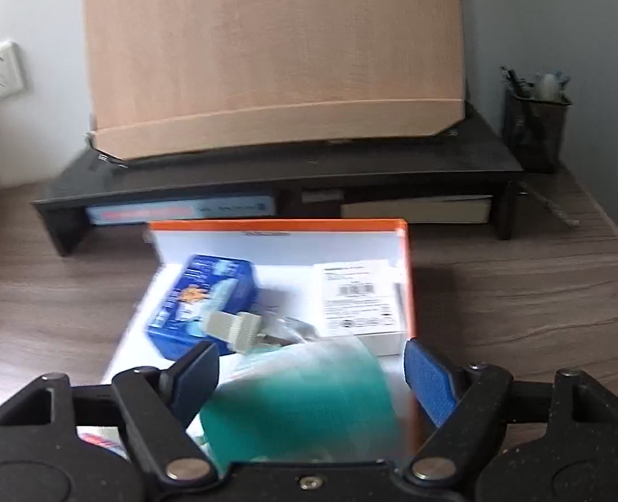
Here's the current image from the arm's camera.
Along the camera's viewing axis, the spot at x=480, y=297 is 32.1 centimetres out.
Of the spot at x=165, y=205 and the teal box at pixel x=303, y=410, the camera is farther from the spot at x=165, y=205.
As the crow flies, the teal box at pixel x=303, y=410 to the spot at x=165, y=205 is 37.0 centimetres.
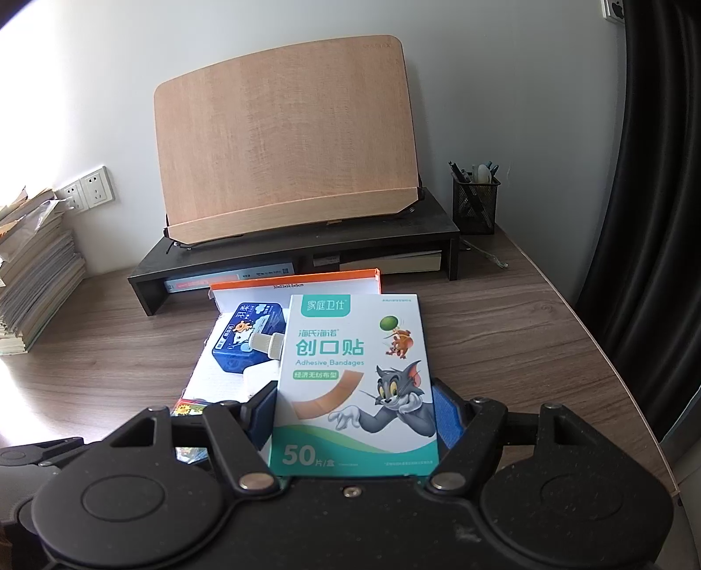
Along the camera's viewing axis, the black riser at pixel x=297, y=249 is 41.4 centimetres out.
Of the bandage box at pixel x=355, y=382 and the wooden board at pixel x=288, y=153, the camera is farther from the wooden board.
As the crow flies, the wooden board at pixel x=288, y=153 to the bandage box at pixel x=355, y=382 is 38.8 centimetres.
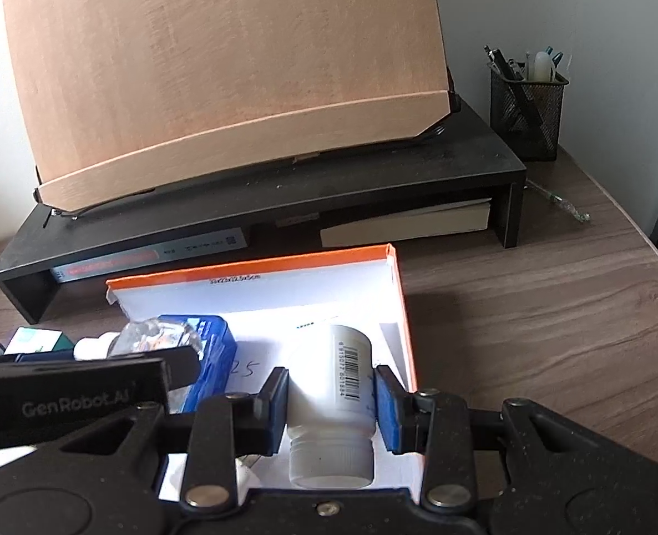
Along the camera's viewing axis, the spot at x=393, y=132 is 31.0 centimetres out.
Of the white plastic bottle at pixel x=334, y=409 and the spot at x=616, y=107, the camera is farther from the spot at x=616, y=107.
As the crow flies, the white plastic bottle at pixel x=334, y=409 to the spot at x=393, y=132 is 24.7 centimetres.
